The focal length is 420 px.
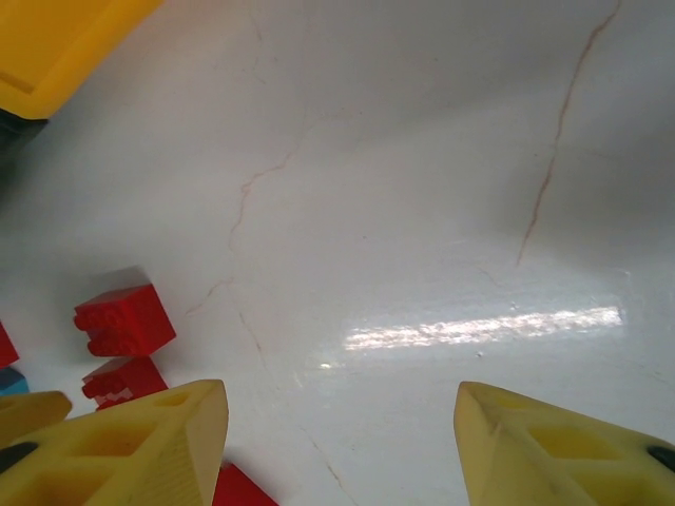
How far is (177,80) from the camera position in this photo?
0.16m

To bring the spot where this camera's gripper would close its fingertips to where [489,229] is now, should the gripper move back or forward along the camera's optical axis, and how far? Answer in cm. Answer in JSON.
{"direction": "forward", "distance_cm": 3.2}

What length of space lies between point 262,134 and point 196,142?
0.03 metres

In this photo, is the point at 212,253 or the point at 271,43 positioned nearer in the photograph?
the point at 271,43

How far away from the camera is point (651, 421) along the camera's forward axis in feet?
0.41

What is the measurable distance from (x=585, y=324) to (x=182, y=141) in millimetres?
160

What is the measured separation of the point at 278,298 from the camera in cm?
17.7

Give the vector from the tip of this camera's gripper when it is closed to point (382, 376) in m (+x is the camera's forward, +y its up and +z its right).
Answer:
(0.073, -0.016, 0.017)

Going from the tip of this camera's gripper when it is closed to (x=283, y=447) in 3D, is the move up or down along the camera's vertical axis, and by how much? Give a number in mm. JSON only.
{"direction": "down", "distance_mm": 68}

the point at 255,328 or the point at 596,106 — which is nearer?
the point at 596,106

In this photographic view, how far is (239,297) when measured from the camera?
0.19 meters

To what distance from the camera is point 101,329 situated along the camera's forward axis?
216 millimetres

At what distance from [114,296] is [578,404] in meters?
0.21

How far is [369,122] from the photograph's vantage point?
0.429ft

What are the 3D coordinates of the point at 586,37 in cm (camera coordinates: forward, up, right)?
(9.8, 5.2, 6.0)

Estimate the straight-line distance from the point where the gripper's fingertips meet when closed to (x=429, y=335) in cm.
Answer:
6.4

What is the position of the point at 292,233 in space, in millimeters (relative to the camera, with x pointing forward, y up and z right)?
(161, 8, -17)

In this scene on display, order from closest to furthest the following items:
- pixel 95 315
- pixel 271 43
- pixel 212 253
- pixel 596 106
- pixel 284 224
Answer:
pixel 596 106 → pixel 271 43 → pixel 284 224 → pixel 212 253 → pixel 95 315

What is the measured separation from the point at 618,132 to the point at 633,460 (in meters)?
0.08

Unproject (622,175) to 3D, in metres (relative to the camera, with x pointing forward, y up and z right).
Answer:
(0.105, 0.020, 0.073)

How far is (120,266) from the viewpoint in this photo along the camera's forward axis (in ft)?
0.73

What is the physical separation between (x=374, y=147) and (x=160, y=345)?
0.15m

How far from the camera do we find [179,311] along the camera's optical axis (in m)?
0.21

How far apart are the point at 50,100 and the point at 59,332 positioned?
19.7 centimetres

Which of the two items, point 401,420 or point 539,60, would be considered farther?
point 401,420

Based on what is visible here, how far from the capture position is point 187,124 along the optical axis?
165mm

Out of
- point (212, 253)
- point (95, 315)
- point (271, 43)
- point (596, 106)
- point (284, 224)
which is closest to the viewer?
point (596, 106)
